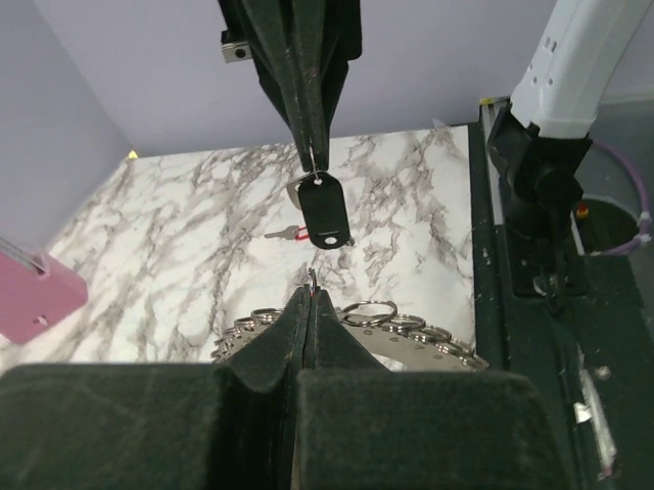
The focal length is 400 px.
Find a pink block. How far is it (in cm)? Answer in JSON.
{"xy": [37, 298], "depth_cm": 53.4}
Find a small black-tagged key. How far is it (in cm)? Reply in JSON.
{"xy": [321, 196], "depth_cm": 19.3}
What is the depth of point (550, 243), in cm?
44.1
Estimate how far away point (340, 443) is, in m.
0.03
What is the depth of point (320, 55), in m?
0.18
